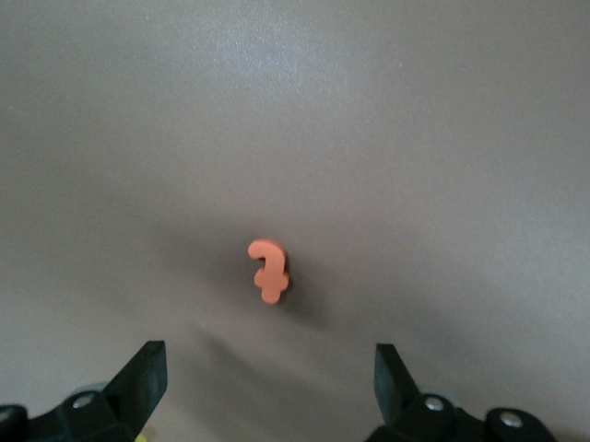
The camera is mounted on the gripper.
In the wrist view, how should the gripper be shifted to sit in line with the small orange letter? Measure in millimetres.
Go 2 mm left and 31 mm up.
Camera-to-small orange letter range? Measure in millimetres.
Somewhere near 174 mm.
